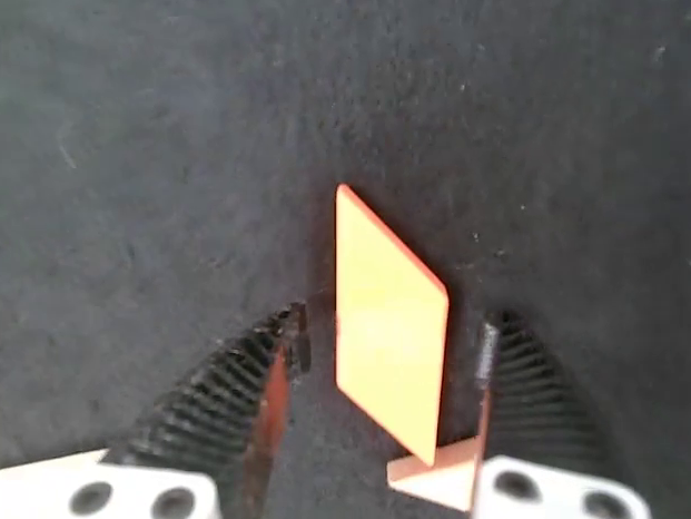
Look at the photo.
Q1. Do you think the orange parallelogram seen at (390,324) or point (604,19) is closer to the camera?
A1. Point (604,19), it seems.

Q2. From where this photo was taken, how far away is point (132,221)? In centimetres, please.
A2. I'd say 12.4 centimetres.

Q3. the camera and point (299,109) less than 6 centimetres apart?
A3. no

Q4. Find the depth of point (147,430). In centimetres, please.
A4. Roughly 8.8 centimetres.

